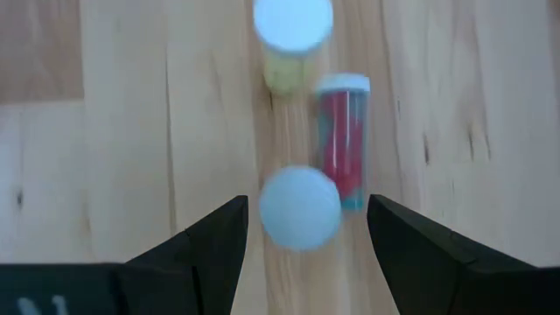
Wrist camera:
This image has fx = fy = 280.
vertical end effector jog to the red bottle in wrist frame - 16 mm up
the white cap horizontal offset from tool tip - 5 mm left
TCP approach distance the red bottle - 34 mm
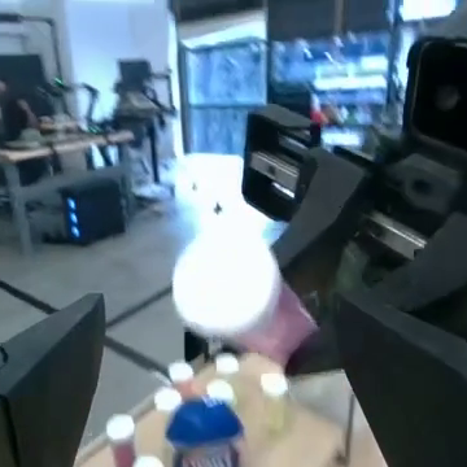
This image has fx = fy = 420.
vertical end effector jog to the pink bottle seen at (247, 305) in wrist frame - 4 mm up
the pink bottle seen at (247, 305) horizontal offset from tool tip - 7 mm right
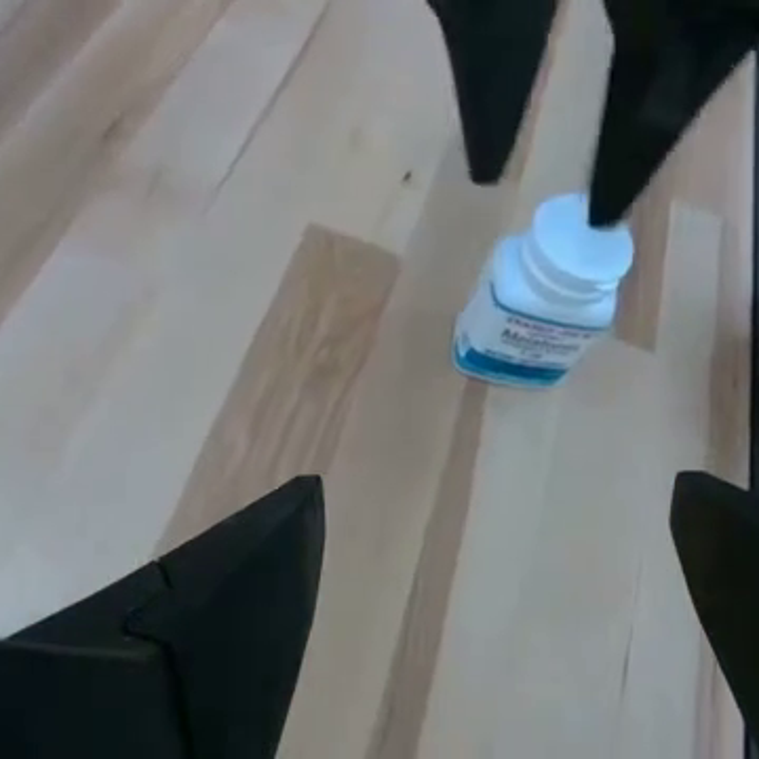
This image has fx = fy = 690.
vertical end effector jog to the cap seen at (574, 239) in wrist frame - 22 mm up
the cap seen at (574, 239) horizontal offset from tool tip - 38 mm right
